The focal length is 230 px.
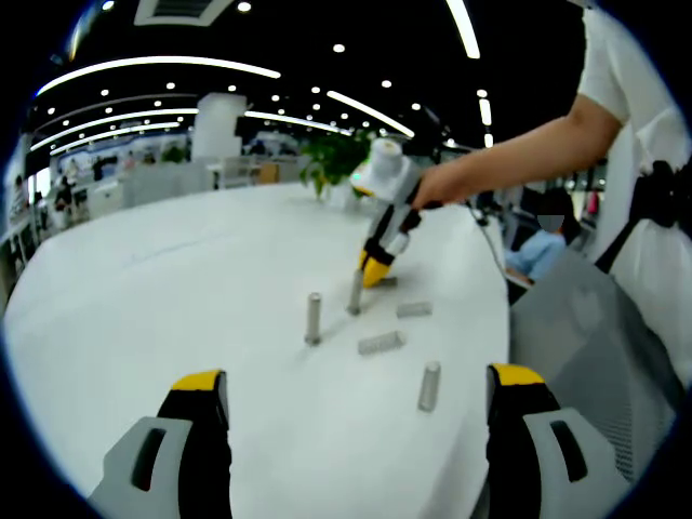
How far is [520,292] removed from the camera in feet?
2.956

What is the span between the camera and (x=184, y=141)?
3637 mm

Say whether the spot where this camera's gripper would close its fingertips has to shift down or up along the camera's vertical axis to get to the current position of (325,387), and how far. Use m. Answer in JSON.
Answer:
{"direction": "down", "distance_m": 0.049}

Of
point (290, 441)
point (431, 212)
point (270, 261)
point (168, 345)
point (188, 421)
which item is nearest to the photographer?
point (188, 421)

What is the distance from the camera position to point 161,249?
34.5 centimetres

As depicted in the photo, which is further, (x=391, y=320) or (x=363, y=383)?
(x=391, y=320)

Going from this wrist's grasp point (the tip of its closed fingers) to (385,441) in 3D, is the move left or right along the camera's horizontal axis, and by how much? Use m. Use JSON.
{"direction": "right", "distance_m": 0.021}

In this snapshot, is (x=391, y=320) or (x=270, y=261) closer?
(x=391, y=320)

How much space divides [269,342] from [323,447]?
0.403 ft

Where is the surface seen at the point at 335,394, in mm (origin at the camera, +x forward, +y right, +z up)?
(176, -15, -111)

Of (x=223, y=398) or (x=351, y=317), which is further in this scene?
(x=351, y=317)

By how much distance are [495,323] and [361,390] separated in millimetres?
240

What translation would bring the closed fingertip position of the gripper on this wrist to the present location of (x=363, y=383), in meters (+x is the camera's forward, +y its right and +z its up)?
(0.075, 0.006, -0.050)

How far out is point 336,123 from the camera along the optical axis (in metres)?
5.413

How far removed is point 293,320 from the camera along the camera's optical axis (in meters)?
0.254

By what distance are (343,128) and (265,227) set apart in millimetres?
6156

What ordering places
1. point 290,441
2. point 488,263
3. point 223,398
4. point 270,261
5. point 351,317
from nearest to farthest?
point 223,398 → point 290,441 → point 351,317 → point 270,261 → point 488,263

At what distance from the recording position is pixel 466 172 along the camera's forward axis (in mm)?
252

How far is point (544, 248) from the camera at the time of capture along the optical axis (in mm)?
840

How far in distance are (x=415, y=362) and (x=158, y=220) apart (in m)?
0.745

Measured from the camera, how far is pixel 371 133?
679 mm

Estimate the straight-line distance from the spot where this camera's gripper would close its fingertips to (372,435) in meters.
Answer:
0.079

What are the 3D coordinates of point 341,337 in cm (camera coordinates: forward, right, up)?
(24.3, -1.3, -7.9)

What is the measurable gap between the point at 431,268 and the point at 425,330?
203 millimetres

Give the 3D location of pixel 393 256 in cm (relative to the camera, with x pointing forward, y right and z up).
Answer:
(31.4, 5.5, 1.2)

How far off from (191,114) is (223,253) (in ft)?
19.165

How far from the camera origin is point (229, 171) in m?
2.585
